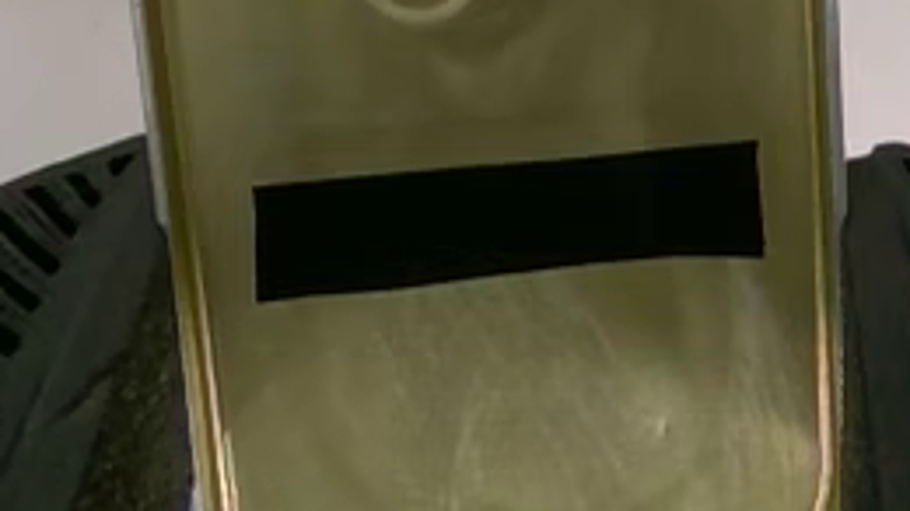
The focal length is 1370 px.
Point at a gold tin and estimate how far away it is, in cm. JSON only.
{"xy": [495, 40], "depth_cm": 11.2}
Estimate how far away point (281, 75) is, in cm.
11.1
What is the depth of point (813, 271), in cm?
11.5
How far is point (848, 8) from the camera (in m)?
0.245
